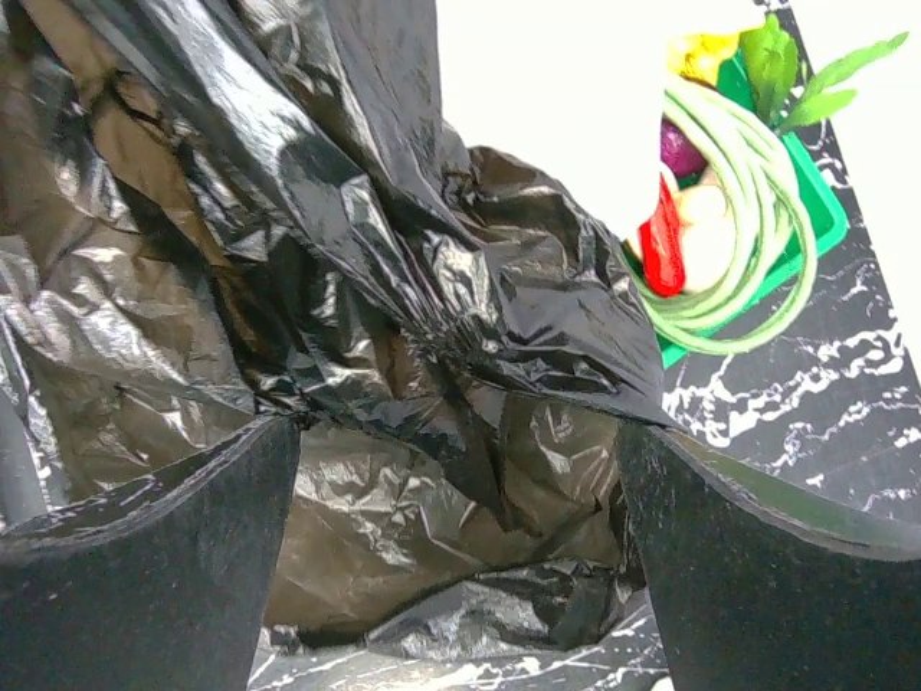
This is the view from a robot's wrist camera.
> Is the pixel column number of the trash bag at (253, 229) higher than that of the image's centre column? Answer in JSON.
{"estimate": "no"}
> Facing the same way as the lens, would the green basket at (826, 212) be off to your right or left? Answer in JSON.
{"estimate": "right"}
